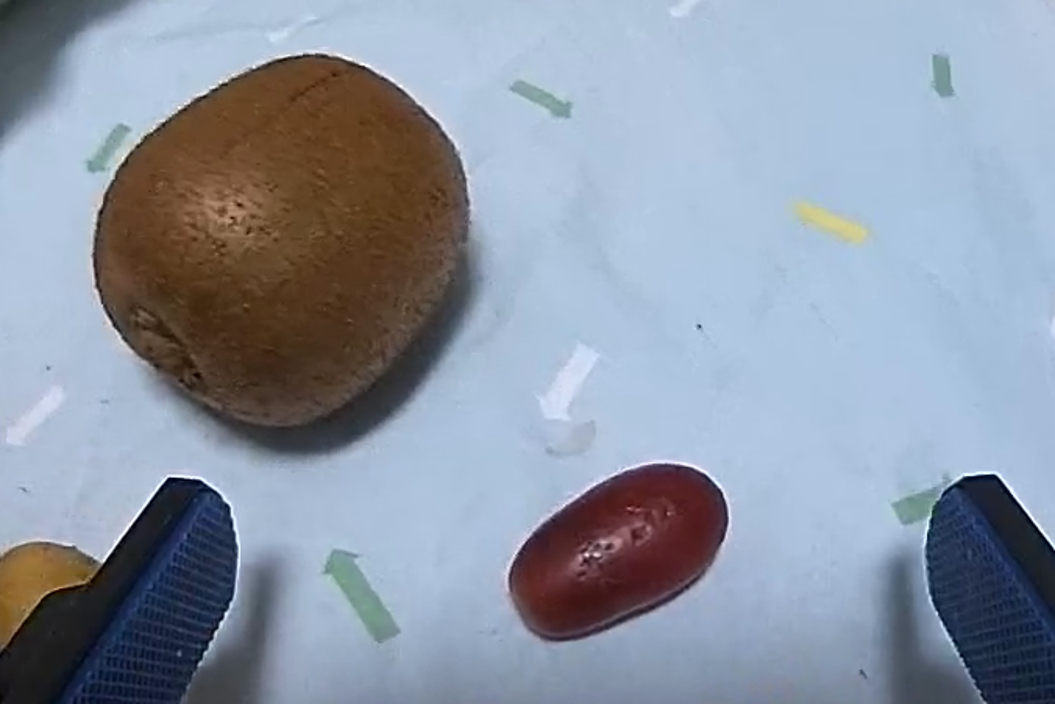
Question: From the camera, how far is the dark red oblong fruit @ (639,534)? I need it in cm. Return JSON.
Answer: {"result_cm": 12.6}

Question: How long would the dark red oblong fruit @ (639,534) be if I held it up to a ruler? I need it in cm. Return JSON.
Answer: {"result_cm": 3.3}

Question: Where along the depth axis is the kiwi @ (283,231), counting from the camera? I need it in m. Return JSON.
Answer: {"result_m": 0.126}

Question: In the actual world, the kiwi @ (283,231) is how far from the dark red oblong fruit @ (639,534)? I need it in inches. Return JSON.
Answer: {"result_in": 2.5}

